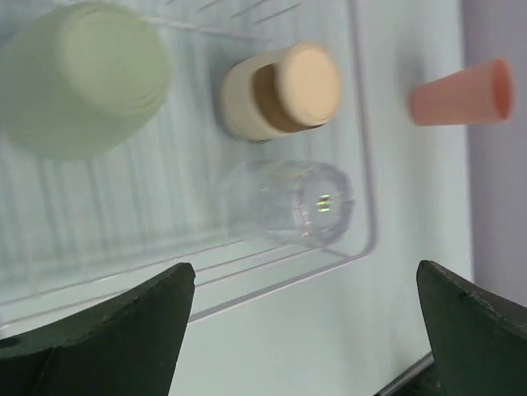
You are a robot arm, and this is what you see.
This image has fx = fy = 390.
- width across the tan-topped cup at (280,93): 0.065 meters.
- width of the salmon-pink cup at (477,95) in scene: 0.071 meters.
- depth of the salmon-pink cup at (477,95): 0.508 meters.
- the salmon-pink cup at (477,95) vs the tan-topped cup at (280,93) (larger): The salmon-pink cup.
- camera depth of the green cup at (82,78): 0.170 meters.
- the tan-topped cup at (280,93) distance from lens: 0.289 meters.
